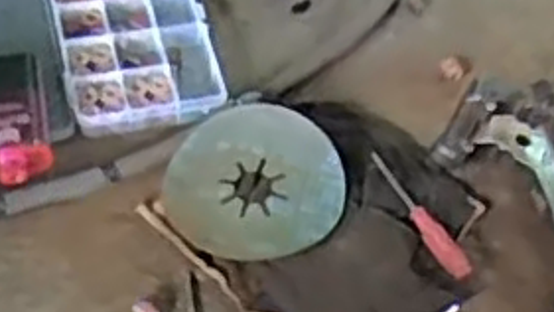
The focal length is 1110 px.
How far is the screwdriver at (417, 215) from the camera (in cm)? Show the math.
Opposite edges: (371, 152), (466, 279)
Real size across the view ≈ 9.8 cm
Apparent size = √((466 - 371)² + (279 - 152)²) = 159 px
Depth = focal length · real size / apparent size = 1110 · 9.8 / 159 = 68.4 cm
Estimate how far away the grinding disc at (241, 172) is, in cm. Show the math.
Opposite edges: (159, 189), (347, 189)
Real size across the view ≈ 11.6 cm
Apparent size = 347 - 159 = 188 px
Depth = focal length · real size / apparent size = 1110 · 11.6 / 188 = 68.5 cm
